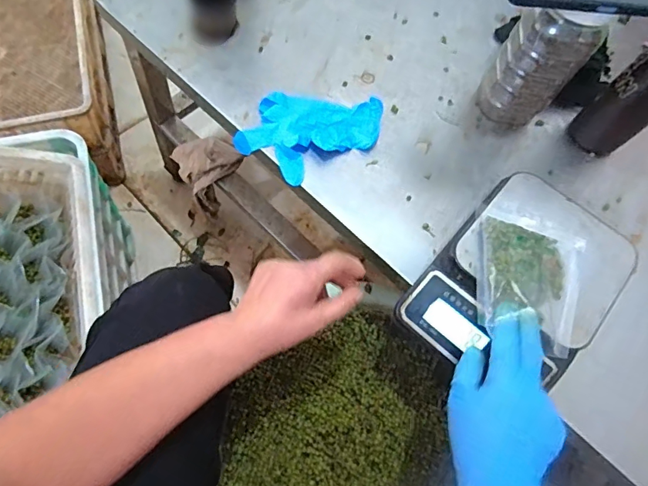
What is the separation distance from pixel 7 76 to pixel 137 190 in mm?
347

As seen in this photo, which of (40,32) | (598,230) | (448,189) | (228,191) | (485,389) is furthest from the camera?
(40,32)

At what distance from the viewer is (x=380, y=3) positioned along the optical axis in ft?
2.156

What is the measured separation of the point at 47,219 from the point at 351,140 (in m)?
0.455

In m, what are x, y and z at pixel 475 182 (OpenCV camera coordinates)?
(0.177, -0.071, 0.556)

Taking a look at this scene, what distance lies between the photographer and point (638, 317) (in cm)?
52.2

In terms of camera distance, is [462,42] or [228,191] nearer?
[462,42]

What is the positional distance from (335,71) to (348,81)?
0.023 meters

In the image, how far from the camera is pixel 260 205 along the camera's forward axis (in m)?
0.754

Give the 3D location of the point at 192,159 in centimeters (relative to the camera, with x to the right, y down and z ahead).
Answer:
(-22.9, -14.4, 76.6)

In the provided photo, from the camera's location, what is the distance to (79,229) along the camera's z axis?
0.606 meters

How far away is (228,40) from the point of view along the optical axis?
0.581 meters

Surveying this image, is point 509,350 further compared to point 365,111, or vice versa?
point 365,111

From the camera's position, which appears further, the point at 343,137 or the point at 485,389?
the point at 343,137

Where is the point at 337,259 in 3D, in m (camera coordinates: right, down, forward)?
(0.010, 0.015, 0.406)

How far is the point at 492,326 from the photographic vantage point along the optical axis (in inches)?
15.49

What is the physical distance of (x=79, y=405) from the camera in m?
0.303

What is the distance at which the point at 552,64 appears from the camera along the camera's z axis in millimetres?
512

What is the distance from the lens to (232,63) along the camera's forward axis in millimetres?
572

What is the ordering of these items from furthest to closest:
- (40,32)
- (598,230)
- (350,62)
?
1. (40,32)
2. (350,62)
3. (598,230)

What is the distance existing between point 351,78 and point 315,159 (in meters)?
0.139

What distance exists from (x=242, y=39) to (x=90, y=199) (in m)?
0.314

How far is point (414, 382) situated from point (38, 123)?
0.731 meters
